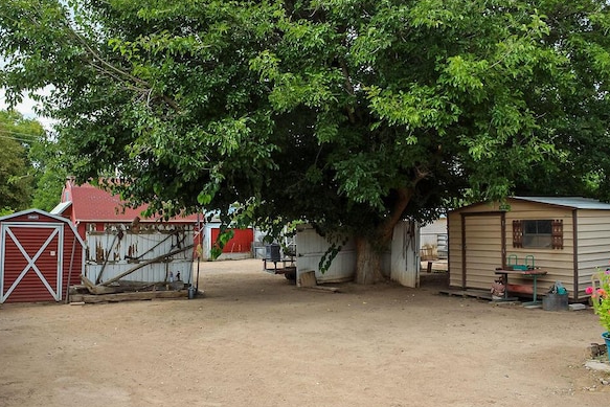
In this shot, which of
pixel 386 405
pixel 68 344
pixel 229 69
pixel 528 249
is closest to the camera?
pixel 386 405

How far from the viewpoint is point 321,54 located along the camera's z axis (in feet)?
31.9

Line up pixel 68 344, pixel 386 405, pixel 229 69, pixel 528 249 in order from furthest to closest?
pixel 528 249, pixel 229 69, pixel 68 344, pixel 386 405

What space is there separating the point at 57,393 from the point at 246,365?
88.4 inches

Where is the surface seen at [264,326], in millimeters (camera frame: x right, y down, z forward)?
(-725, 2192, 9505)

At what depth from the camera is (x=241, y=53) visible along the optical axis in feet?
33.2

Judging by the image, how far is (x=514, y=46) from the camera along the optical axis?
861 centimetres

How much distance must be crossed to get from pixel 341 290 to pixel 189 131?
22.2ft

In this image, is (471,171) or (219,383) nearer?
(219,383)

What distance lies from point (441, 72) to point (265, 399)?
20.7 ft

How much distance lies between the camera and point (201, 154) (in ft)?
30.0

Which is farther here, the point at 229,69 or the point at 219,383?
the point at 229,69

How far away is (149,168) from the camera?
1095cm

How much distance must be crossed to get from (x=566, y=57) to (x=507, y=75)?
2.72 meters

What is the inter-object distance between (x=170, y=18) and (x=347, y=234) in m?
8.30

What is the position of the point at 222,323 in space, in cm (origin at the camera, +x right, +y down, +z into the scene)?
(-152, 222, 985)

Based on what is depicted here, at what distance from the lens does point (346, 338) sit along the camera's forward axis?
8.46 metres

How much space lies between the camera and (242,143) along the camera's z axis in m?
9.46

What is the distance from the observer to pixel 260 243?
3155 centimetres

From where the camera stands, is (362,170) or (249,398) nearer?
(249,398)

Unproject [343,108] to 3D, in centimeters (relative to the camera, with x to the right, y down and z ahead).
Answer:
(80, -198, 1110)

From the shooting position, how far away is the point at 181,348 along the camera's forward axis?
7.79 m

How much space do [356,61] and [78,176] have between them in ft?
20.4
